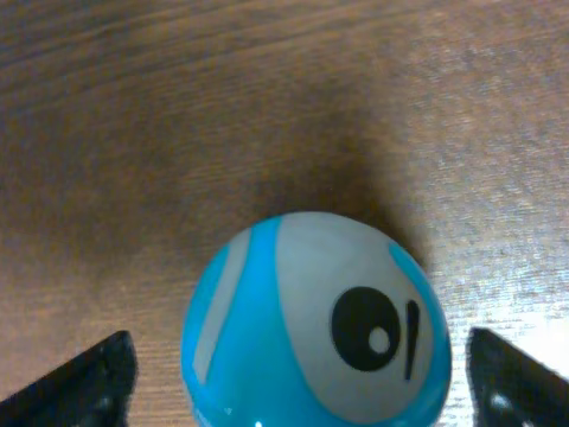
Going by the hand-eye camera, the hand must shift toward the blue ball up.
